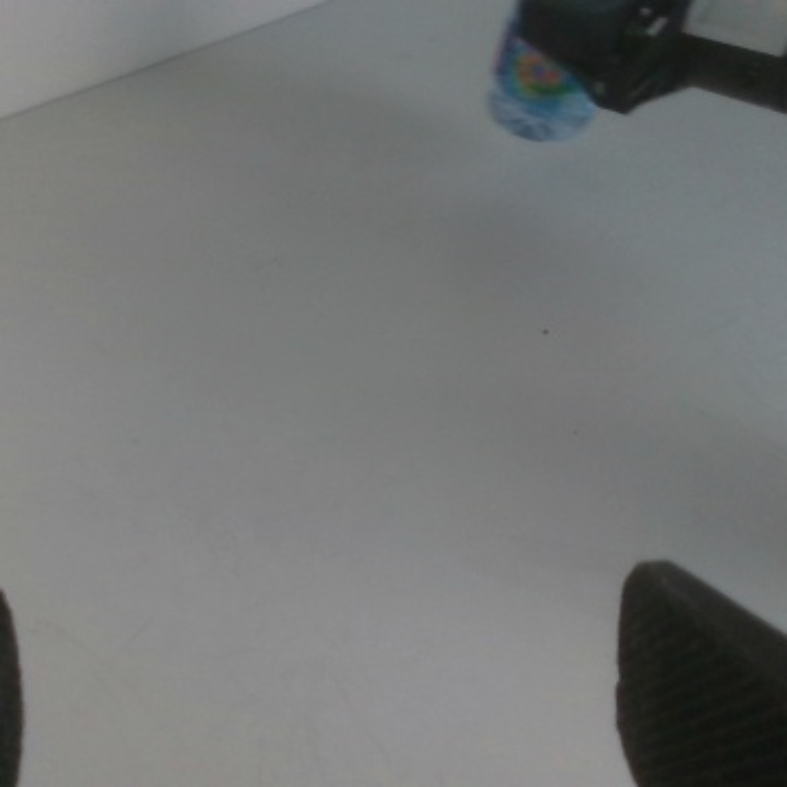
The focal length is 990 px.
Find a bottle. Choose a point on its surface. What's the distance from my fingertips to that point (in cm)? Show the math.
Where the fingertips would meet: at (329, 651), depth ~ 11.9 cm
Bottle: at (543, 108), depth ~ 50.5 cm
Ahead = object depth - fingertip depth = 50.5 - 11.9 = 38.6 cm
Right of the fingertips ~ 12.1 cm
Down from the fingertips ~ -17.6 cm
Straight-line distance = sqrt(ahead**2 + right**2 + down**2) = sqrt(38.6**2 + 12.1**2 + (-17.6)**2) = 44.1 cm
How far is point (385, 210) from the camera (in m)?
0.610
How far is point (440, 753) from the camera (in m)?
0.377
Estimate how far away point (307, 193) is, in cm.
62.2
